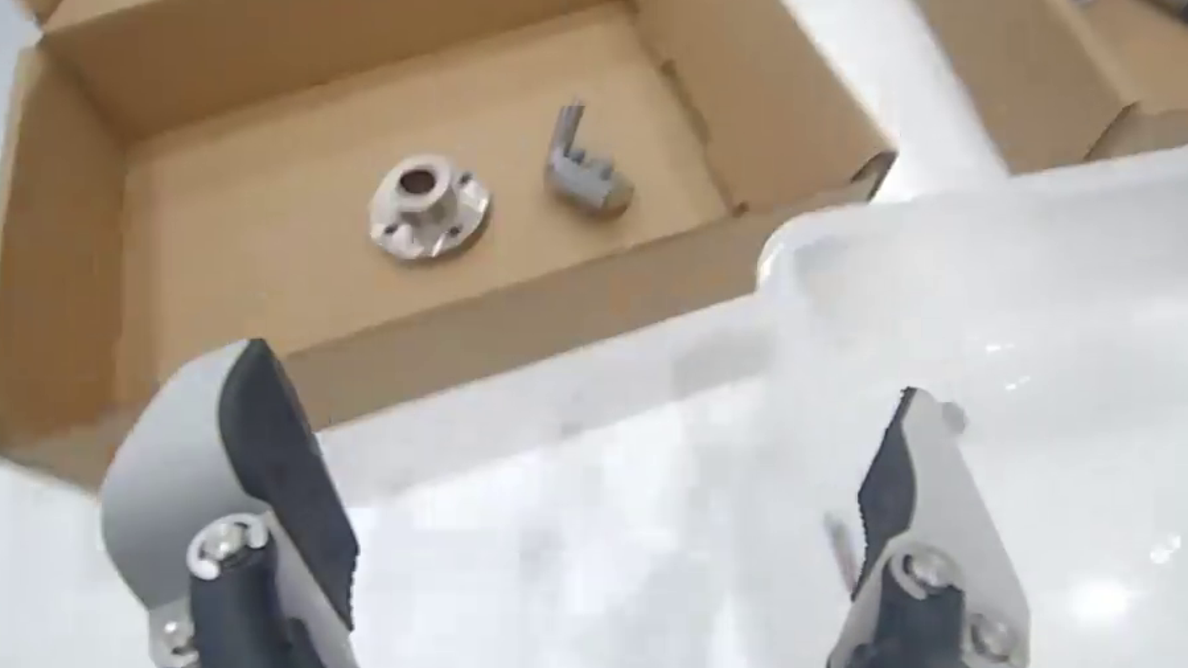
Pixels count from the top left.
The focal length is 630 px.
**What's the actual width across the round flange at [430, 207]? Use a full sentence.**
The width across the round flange at [430, 207] works out to 0.05 m.

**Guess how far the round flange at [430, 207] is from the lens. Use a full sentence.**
The range from the camera to the round flange at [430, 207] is 0.27 m.

